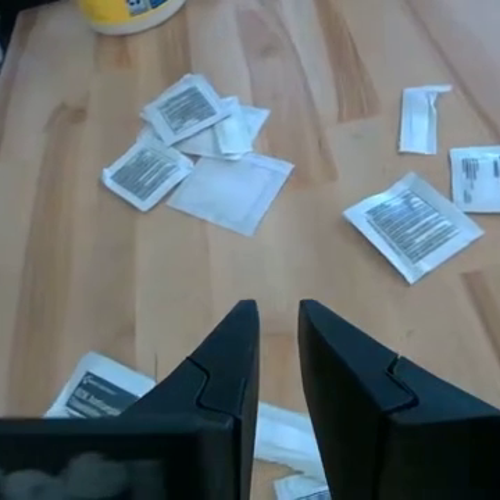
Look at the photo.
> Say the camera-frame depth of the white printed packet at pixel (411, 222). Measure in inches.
10.0 in.
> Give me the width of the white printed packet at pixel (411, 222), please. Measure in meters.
0.054 m.
